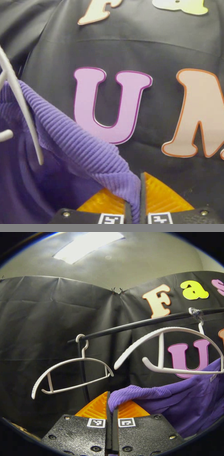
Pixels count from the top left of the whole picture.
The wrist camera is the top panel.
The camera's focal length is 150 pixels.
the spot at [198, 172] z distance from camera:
355 mm
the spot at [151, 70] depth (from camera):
406 mm
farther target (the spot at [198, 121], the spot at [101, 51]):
the spot at [101, 51]
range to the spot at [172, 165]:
384 mm
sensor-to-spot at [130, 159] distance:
436 mm
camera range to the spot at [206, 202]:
333 mm
